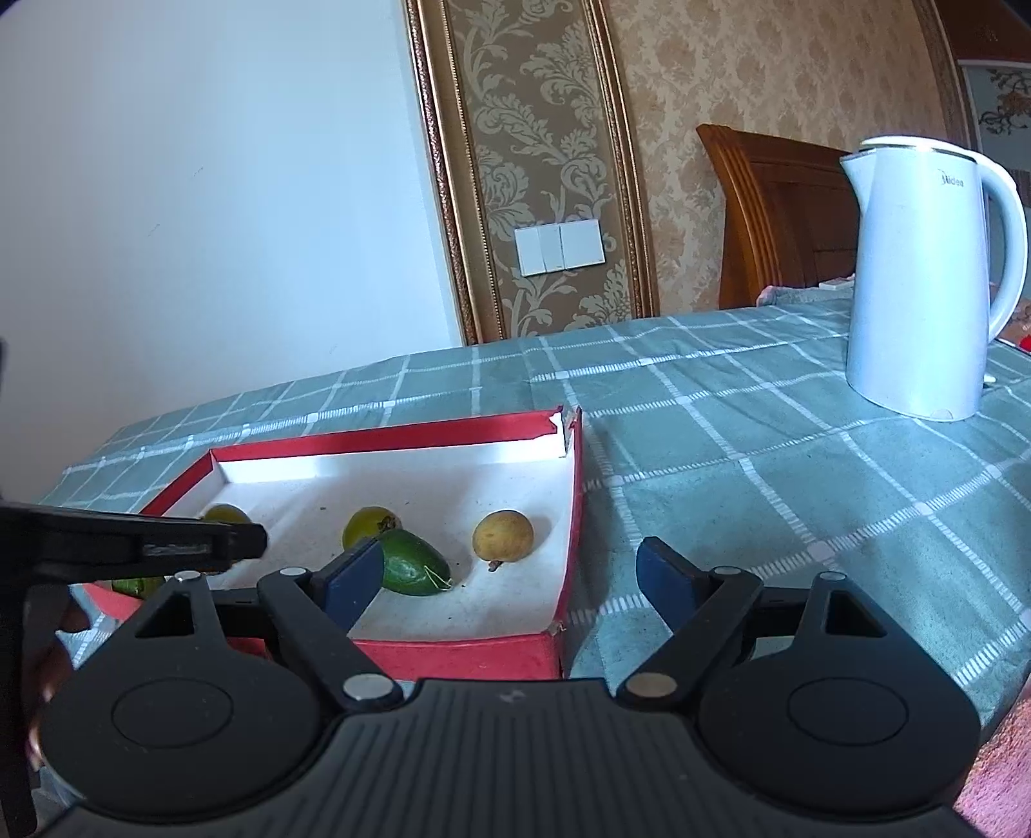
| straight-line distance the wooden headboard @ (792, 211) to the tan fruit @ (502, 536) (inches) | 44 |
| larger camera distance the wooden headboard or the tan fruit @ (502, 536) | wooden headboard |
